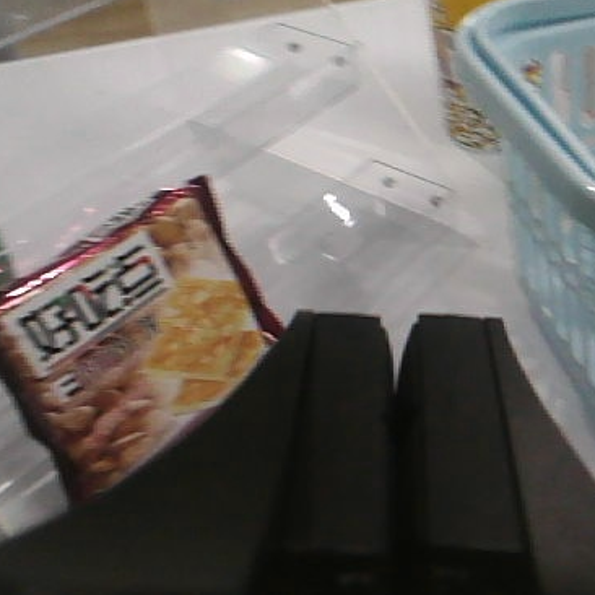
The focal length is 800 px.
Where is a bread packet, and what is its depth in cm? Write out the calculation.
Position in the image: (117, 345)
Endpoints: (22, 411), (242, 263)
Apparent size = sqrt((242 - 22)**2 + (411 - 263)**2) = 265 px
Physical size ~ 13.3 cm
Distance = focal length * physical size / apparent size = 800 * 13.3 / 265 = 40.2 cm
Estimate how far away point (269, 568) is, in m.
0.069
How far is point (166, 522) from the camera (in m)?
0.068
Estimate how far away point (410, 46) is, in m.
0.853
